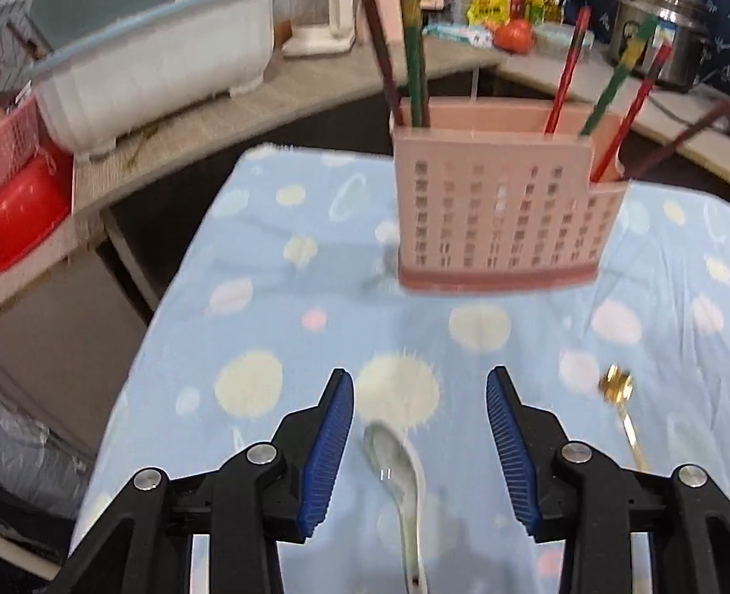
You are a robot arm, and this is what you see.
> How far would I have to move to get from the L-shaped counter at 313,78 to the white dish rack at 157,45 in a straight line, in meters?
0.268 m
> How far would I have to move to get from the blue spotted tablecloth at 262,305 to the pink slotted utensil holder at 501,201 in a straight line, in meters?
0.210 m
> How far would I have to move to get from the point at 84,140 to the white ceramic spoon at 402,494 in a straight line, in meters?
0.583 m
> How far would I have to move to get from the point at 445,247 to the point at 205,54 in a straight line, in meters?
0.456 m
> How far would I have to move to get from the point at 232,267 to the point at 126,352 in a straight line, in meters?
0.403 m
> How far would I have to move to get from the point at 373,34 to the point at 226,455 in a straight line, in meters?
0.273 m
